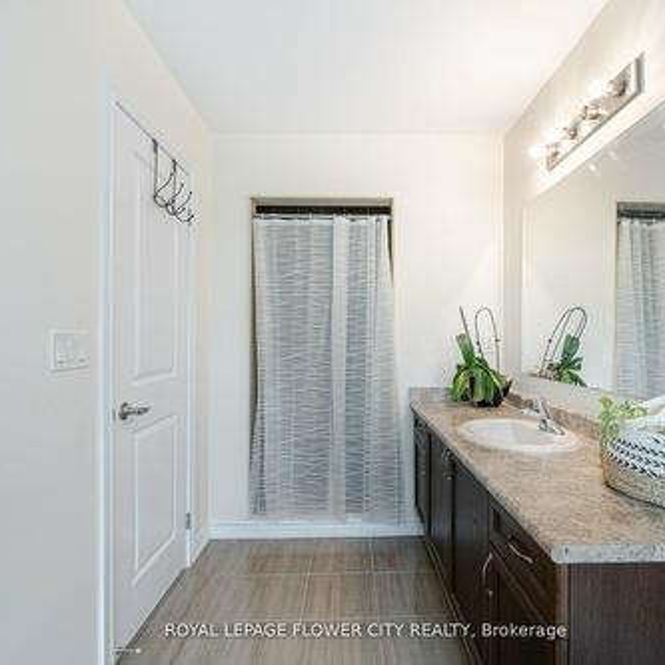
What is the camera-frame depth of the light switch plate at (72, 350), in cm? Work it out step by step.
Opposite edges: (69, 329), (69, 370)
Real size across the view ~ 12.4 cm
Size in pixels = 370 - 329 = 41 px
Focal length ~ 460 px
Distance from the camera = focal length * real size / size in pixels = 460 * 12.4 / 41 = 139.1 cm
